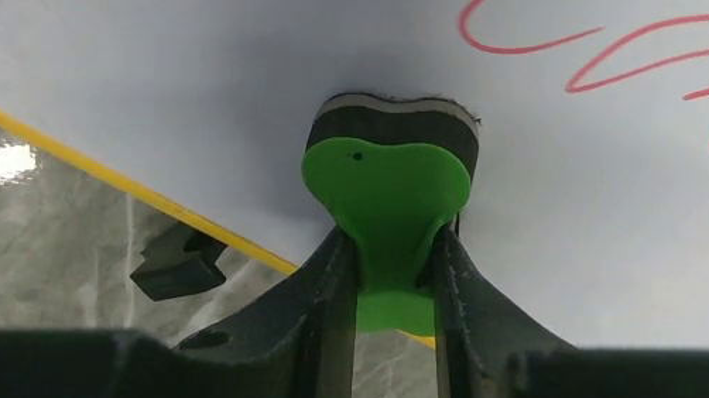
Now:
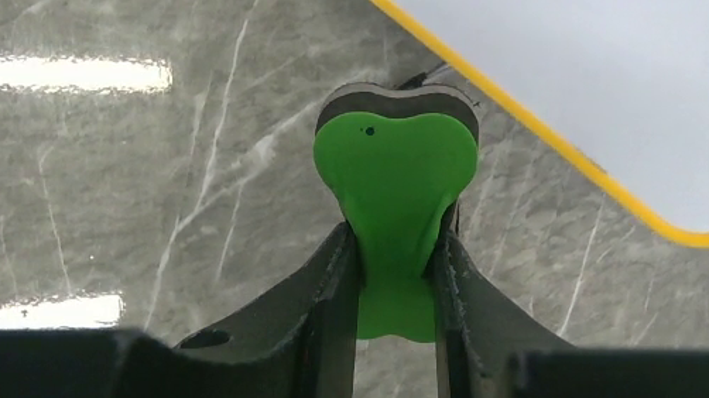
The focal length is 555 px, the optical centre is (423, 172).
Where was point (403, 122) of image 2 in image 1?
moved
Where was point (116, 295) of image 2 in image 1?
out of view
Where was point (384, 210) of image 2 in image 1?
moved
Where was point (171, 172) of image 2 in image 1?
hidden
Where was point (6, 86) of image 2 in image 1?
out of view
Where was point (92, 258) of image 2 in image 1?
out of view
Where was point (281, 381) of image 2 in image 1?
on the gripper
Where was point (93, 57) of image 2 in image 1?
out of view
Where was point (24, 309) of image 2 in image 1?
out of view
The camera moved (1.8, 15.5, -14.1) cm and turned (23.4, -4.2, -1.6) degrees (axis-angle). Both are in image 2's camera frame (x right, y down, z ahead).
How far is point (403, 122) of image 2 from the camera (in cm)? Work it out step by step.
Match in image 1: it moved, so can't triangulate
Estimated depth ≈ 12.0 cm
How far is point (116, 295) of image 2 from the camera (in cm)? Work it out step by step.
Match in image 1: out of view, so can't triangulate
Estimated depth ≈ 29.9 cm
